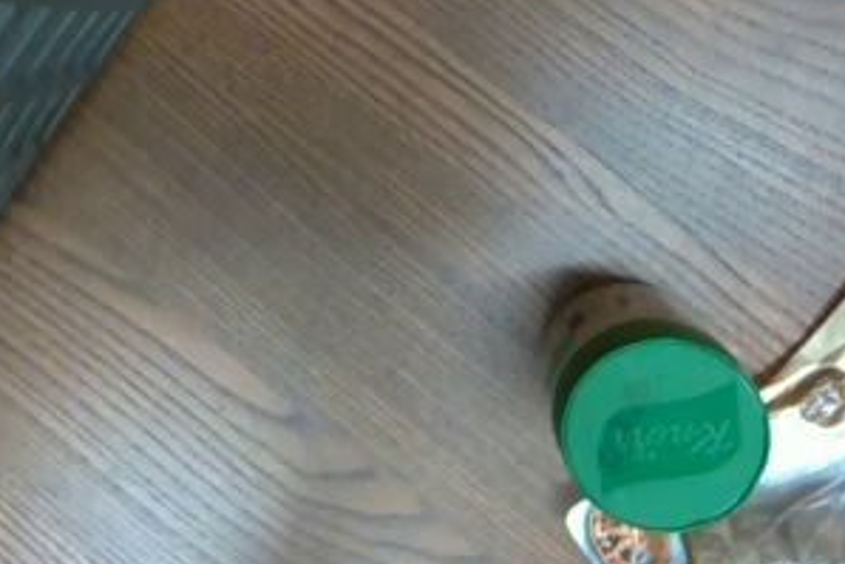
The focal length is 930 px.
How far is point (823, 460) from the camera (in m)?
0.088
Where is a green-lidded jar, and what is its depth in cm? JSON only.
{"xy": [659, 403], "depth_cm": 30.1}
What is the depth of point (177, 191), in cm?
40.4
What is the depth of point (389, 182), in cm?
39.0
